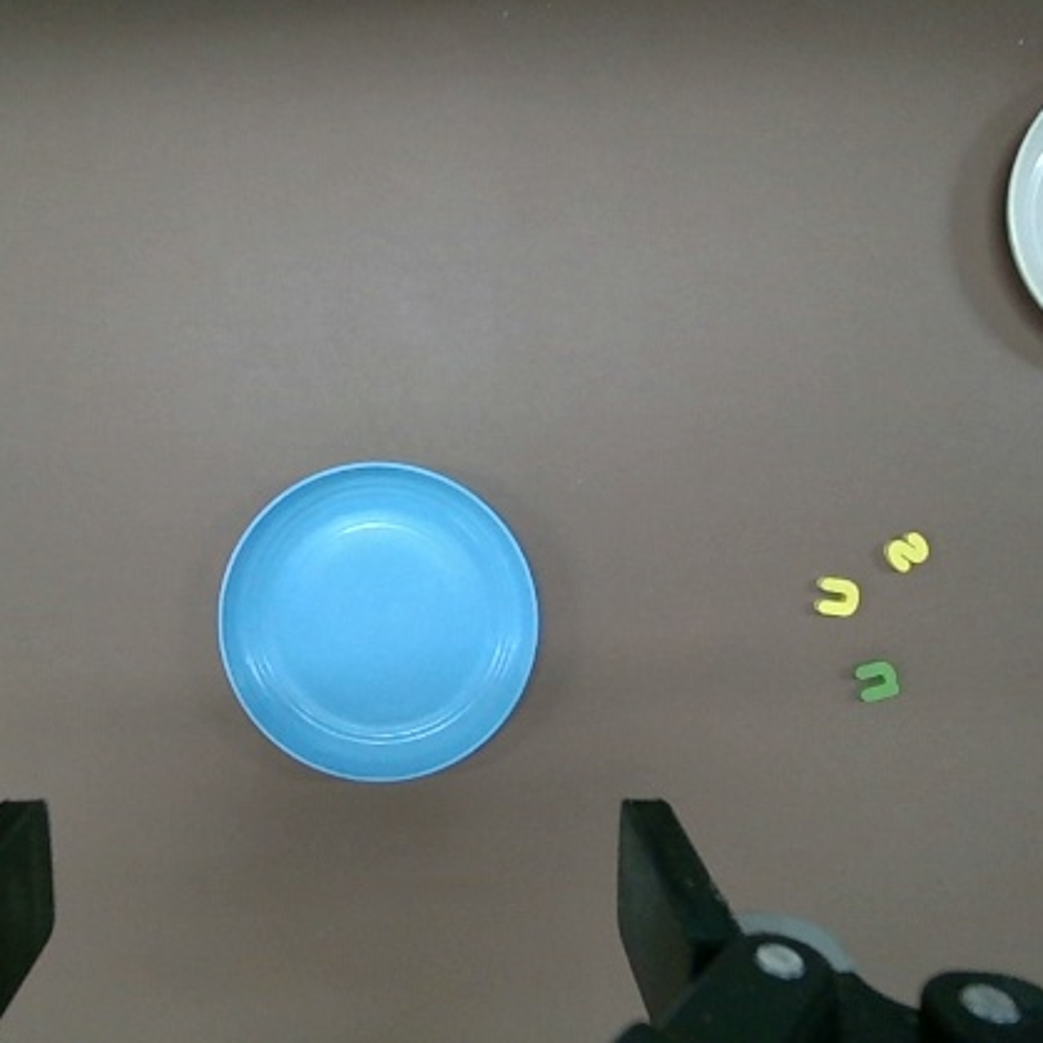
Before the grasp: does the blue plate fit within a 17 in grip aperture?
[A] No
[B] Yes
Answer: [B]
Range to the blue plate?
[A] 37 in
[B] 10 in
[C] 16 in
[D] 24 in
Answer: [D]
